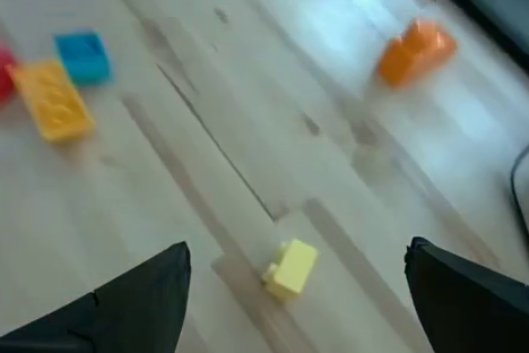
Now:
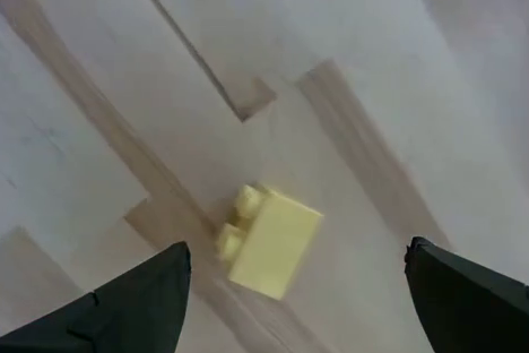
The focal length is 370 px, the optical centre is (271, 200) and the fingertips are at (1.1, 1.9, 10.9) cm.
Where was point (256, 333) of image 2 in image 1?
[283, 347]
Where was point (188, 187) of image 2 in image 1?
[246, 253]
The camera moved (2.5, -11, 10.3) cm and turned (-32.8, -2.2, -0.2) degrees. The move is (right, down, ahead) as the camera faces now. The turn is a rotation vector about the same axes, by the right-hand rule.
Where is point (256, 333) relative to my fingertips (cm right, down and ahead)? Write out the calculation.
Same point in image 1: (283, 347)
Lens distortion: small
With the camera's turn undone = (283, 347) rotated by (32.8, 2.2, 0.2) degrees = (297, 127)
Disparity in y = 127 - 333 = -206 px
Pixels from centre = 127 - 200 = -73 px
Depth = (focal length · move down - pixels from centre · move ahead) / disparity = (370 · (-11) - (-73) · 10.3) / (-206) = (-4070 - (-751.9)) / (-206) = -3318.1 / (-206) = 16.1 cm
Right of the camera = (x - centre x) · depth / focal length = (256 - 271) · 16.1 / 370 = -0.7 cm
Down from the camera = (y - centre y) · depth / focal length = (333 - 200) · 16.1 / 370 = 5.8 cm
From the fingertips = (right, down, depth) - fingertips = (-0.7, 5.8, 16.1) - (1.1, 1.9, 10.9) = (-1.8, 3.9, 5.2) cm
Between the fingers? no
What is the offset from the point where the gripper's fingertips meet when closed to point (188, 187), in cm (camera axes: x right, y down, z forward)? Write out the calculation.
Same point in image 1: (246, 253)
Lens distortion: small
With the camera's turn undone = (246, 253) rotated by (32.8, 2.2, 0.2) degrees = (259, 30)
Disparity in y = 30 - 187 = -157 px
Pixels from centre = 30 - 200 = -170 px
Depth = (focal length · move down - pixels from centre · move ahead) / disparity = (370 · (-11) - (-170) · 10.3) / (-157) = (-4070 - (-1751)) / (-157) = -2319 / (-157) = 14.8 cm
Right of the camera = (x - centre x) · depth / focal length = (188 - 271) · 14.8 / 370 = -3.3 cm
Down from the camera = (y - centre y) · depth / focal length = (187 - 200) · 14.8 / 370 = -0.5 cm
From the fingertips = (right, down, depth) - fingertips = (-3.3, -0.5, 14.8) - (1.1, 1.9, 10.9) = (-4.4, -2.4, 3.9) cm
Between the fingers? no
